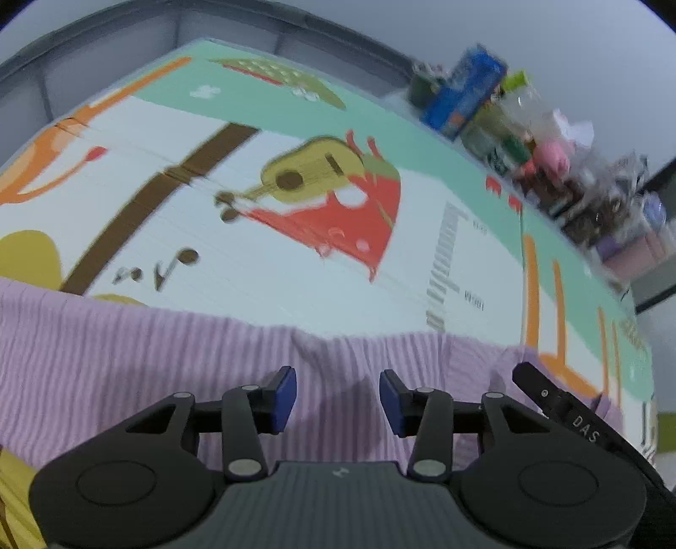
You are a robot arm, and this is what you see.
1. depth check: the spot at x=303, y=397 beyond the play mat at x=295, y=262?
no
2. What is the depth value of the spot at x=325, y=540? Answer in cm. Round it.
around 4 centimeters
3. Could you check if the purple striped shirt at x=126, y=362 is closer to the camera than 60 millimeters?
no
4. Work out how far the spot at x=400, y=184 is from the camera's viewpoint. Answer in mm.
around 327 millimeters
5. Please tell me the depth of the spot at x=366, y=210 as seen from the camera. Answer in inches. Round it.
around 11 inches
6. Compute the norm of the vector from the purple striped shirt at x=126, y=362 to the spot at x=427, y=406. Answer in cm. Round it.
around 16 centimeters
